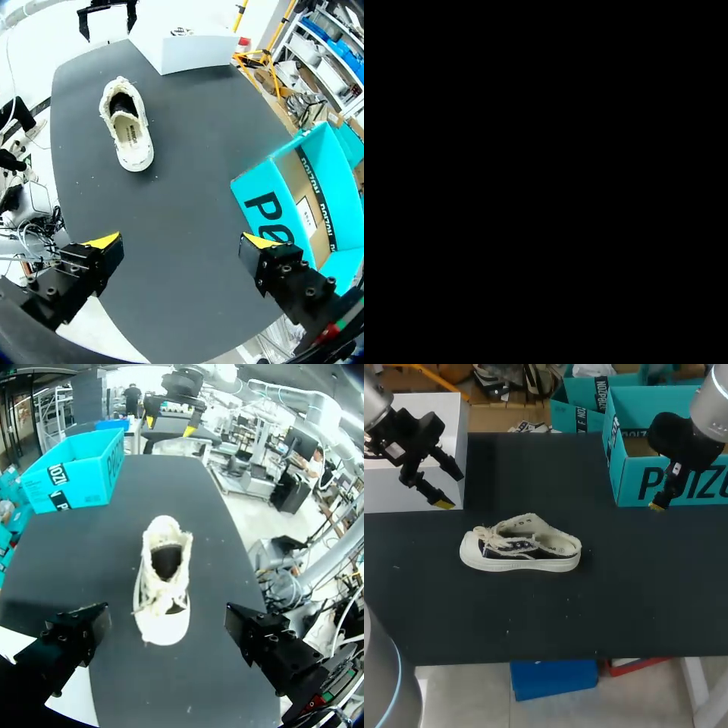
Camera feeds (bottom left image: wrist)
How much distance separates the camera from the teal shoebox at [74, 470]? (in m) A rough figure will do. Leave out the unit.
0.31
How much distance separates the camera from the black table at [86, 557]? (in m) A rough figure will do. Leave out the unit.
0.32
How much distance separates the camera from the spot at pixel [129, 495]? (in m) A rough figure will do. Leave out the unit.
0.47
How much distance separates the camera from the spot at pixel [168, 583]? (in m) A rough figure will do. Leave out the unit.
0.24
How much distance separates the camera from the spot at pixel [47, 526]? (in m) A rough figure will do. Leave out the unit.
0.34
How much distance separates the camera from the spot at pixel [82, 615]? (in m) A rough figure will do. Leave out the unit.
0.07
